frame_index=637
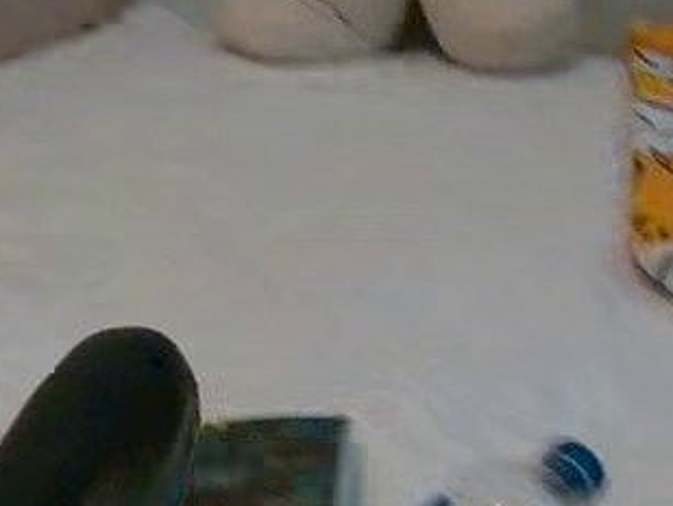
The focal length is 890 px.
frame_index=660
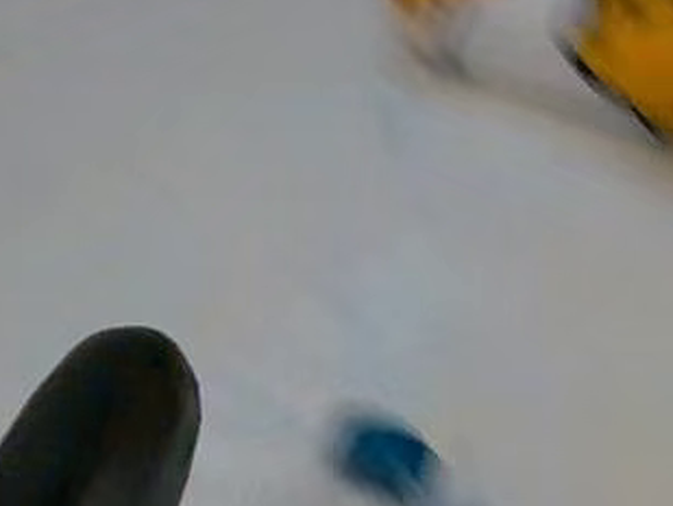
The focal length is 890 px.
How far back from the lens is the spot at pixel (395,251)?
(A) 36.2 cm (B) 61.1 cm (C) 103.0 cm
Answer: A
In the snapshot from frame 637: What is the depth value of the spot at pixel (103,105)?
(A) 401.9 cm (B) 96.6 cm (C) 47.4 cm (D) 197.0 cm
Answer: B
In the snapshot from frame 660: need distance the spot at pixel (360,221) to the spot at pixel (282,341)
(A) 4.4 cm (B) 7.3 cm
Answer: B
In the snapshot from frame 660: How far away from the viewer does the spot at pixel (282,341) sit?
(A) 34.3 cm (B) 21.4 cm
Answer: A
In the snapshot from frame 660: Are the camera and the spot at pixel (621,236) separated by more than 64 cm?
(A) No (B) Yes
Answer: A
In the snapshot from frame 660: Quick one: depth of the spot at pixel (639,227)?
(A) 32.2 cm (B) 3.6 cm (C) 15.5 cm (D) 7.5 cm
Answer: A
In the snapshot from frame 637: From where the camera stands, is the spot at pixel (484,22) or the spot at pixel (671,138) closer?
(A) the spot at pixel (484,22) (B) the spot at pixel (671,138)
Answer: B
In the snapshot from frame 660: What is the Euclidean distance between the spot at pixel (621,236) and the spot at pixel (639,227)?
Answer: 0.7 cm
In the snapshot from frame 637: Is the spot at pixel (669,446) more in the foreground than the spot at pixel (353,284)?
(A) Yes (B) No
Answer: A
